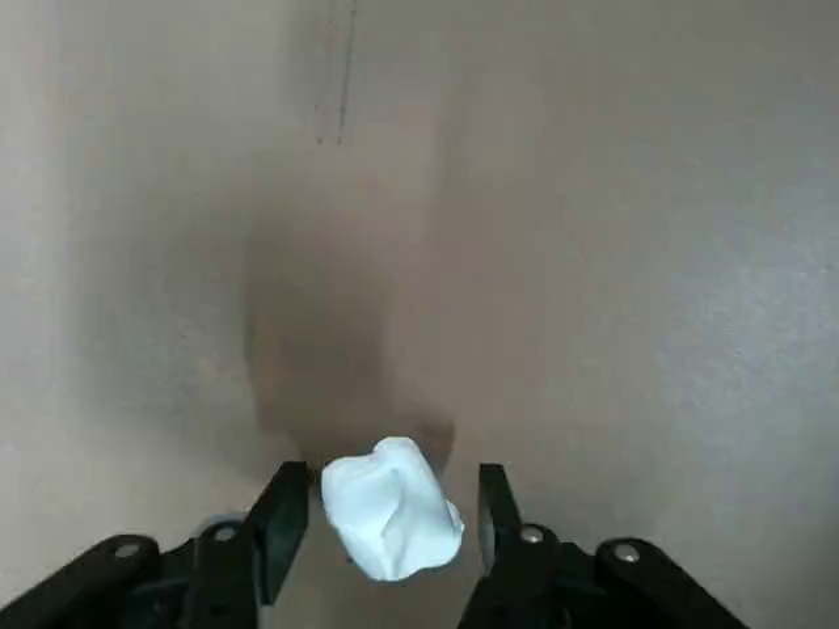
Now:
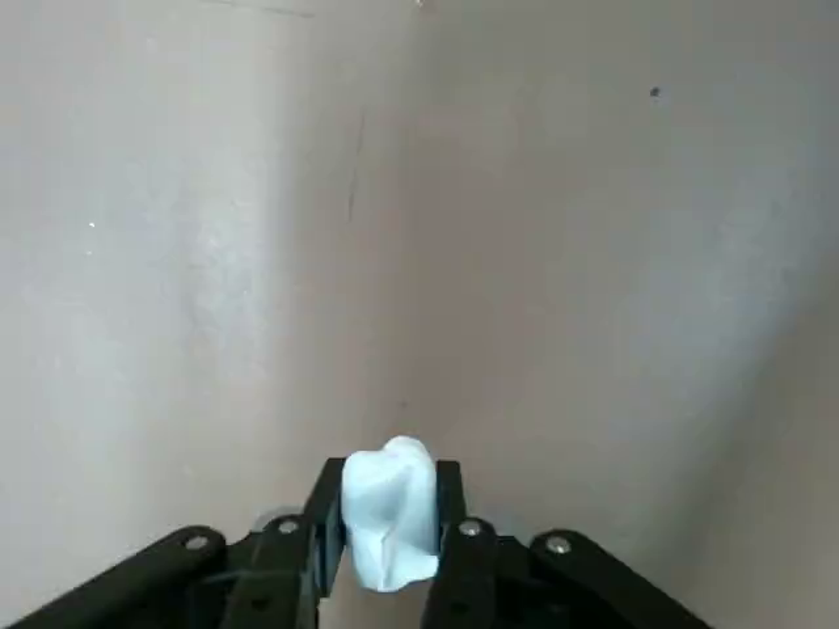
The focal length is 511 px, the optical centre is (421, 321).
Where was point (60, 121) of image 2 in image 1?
out of view
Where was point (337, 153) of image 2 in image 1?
[317, 23]
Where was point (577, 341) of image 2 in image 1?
[693, 330]
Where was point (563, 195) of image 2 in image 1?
[685, 94]
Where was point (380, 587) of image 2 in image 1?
moved
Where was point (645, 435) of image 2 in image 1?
[782, 467]
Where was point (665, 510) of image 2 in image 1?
[802, 571]
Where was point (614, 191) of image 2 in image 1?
[767, 86]
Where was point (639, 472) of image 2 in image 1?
[768, 519]
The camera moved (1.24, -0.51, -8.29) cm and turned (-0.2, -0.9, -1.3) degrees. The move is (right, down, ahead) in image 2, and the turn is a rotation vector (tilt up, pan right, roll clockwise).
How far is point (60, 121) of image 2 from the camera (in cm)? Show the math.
Same point in image 1: out of view, so can't triangulate
Depth ≈ 19.6 cm
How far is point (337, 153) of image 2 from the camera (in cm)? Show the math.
Same point in image 1: (317, 23)
Lens distortion: small
Without the rotation = (317, 23) rotated by (0.2, 0.9, 1.3) degrees = (332, 19)
Shift in y = 19 - 153 = -134 px
Pixels from centre = 19 - 321 = -302 px
Depth = (focal length · move down - pixels from centre · move ahead) / shift = (511 · (-0.51) - (-302) · (-8.29)) / (-134) = (-260.61 - 2503.58) / (-134) = -2764.19 / (-134) = 20.6 cm
